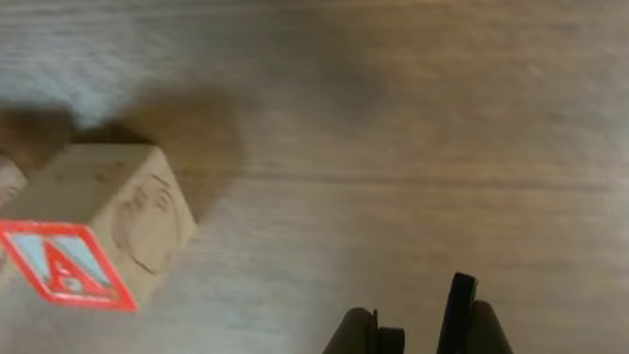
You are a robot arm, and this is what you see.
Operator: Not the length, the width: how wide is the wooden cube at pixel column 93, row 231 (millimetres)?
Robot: 44 mm
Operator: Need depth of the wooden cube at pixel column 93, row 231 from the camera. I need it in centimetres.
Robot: 12.0 cm
